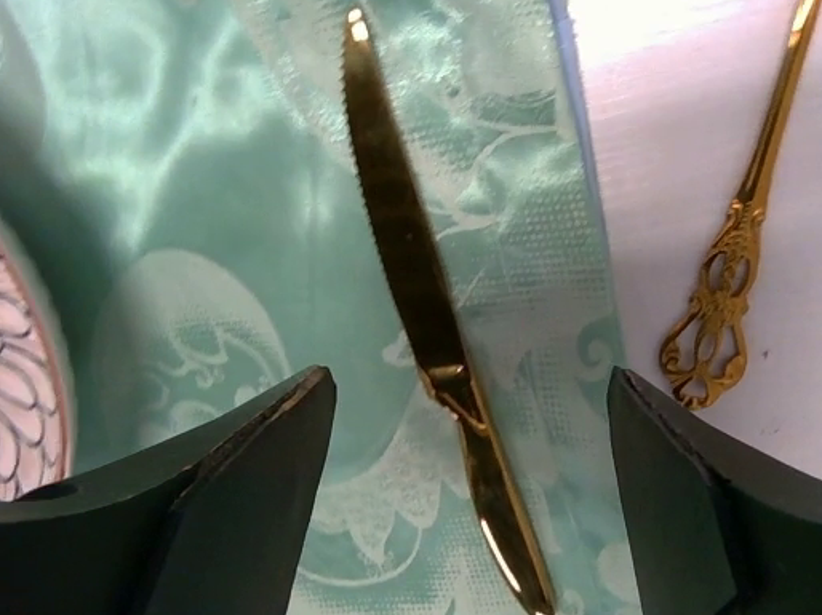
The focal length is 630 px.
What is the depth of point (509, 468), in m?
0.22
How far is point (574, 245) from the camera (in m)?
0.18
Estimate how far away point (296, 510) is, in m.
0.12
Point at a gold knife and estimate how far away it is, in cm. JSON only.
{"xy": [405, 240], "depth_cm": 19.0}
